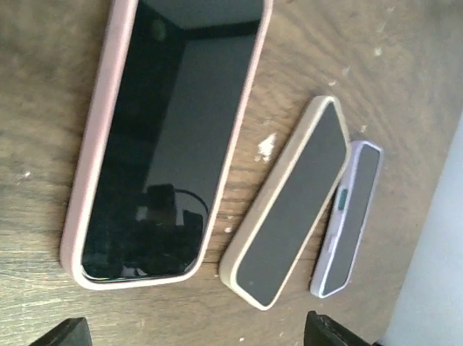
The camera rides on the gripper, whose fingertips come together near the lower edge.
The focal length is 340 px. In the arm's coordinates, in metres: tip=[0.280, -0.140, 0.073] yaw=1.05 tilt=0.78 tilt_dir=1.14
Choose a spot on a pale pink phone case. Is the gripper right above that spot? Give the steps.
Pale pink phone case: pixel (122, 13)
Spot straight below the gripper: (92, 264)
Error right in the image ≈ 0.023 m
Error up in the image ≈ 0.088 m
Image right, in the arm's axes = (cos(yaw), sin(yaw)) = (cos(1.05), sin(1.05)) = (0.498, 0.867)
Image up, in the arm's axes = (-sin(yaw), cos(yaw)) = (-0.867, 0.498)
Move = error right * image right + error up * image up = 0.023 * (0.498, 0.867) + 0.088 * (-0.867, 0.498) = (-0.065, 0.064) m
New position = tip + move = (0.280, -0.140) + (-0.065, 0.064) = (0.215, -0.076) m
Length of the move = sqrt((-0.065)^2 + 0.064^2) = 0.091 m
Lined up (within 0.02 m)? 0.091 >= 0.02, so no
